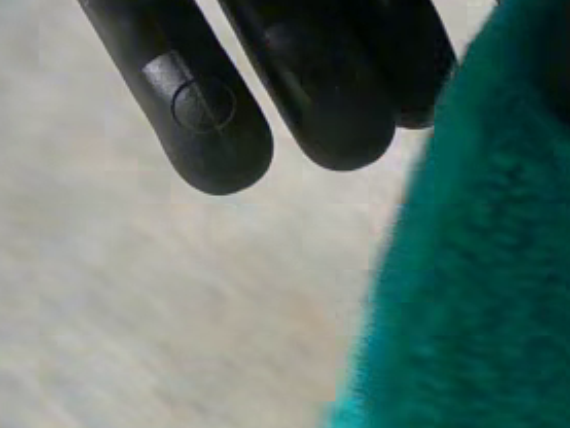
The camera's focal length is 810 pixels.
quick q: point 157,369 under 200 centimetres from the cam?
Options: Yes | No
Yes
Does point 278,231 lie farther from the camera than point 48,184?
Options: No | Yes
No
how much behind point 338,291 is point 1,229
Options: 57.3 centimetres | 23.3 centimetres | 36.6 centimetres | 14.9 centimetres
23.3 centimetres
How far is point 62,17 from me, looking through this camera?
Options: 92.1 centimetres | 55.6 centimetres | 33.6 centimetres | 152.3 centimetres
92.1 centimetres
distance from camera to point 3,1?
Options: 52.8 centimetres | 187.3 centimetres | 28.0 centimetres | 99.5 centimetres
99.5 centimetres
